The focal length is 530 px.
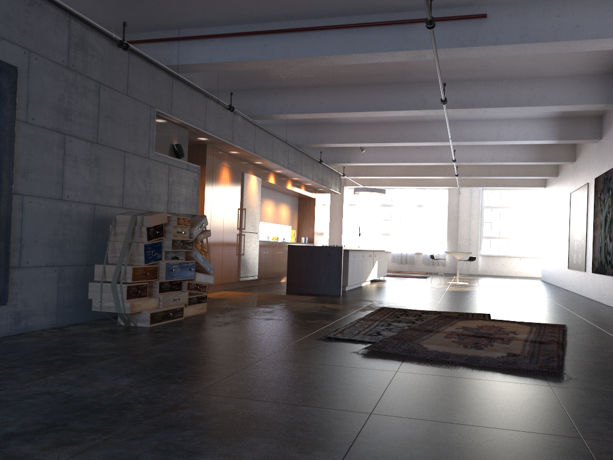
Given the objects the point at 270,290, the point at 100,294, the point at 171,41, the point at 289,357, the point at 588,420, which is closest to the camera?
the point at 588,420

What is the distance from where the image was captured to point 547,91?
354 inches

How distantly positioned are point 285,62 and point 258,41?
1.49ft

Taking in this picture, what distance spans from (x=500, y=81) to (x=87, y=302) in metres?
7.40

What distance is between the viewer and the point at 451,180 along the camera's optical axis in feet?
67.8

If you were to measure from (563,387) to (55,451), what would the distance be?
3217 millimetres

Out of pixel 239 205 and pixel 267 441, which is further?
pixel 239 205

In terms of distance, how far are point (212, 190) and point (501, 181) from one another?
13.6m

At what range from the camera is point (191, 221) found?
22.6 feet

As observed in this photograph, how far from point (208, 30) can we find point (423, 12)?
3.00 m

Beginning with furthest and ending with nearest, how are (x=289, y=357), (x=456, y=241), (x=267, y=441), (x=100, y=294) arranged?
(x=456, y=241)
(x=100, y=294)
(x=289, y=357)
(x=267, y=441)

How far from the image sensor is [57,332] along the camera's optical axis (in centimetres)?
522

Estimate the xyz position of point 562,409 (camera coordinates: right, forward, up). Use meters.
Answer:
(1.42, 3.23, -1.02)

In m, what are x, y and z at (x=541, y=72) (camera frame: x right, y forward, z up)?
(3.53, 8.82, 2.81)

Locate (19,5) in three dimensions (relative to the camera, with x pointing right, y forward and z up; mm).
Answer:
(-2907, 4974, 2213)

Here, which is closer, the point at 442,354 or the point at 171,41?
the point at 442,354

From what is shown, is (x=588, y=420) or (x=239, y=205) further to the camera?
(x=239, y=205)

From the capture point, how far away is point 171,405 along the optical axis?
3031mm

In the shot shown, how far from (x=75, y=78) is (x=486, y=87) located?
6611 mm

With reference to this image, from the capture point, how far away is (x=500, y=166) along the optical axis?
1747 centimetres

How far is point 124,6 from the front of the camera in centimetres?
688

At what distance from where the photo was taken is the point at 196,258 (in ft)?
22.6

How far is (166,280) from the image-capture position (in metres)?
6.20
